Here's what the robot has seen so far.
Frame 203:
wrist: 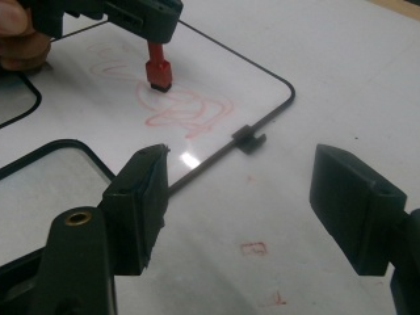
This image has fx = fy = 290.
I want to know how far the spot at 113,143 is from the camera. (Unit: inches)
Around 7.6 inches

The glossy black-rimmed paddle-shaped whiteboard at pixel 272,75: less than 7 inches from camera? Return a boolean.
False

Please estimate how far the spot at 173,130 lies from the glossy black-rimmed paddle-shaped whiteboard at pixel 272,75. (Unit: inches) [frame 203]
Around 4.2 inches

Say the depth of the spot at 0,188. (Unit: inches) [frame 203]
Around 6.8 inches

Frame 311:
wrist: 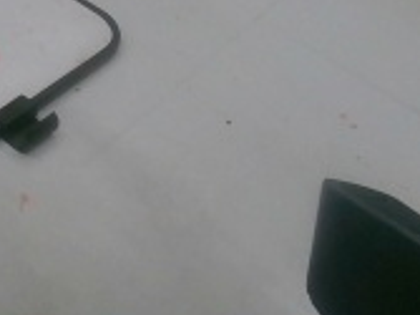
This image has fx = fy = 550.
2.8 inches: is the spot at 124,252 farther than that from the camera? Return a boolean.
True

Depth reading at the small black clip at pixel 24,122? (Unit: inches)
Around 7.3 inches

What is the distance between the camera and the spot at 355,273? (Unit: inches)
Around 3.7 inches

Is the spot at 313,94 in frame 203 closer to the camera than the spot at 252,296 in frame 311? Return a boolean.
False

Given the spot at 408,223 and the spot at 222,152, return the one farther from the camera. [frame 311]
The spot at 222,152

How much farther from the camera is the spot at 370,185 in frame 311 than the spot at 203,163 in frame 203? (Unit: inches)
1.7 inches

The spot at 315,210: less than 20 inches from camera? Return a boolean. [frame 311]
True

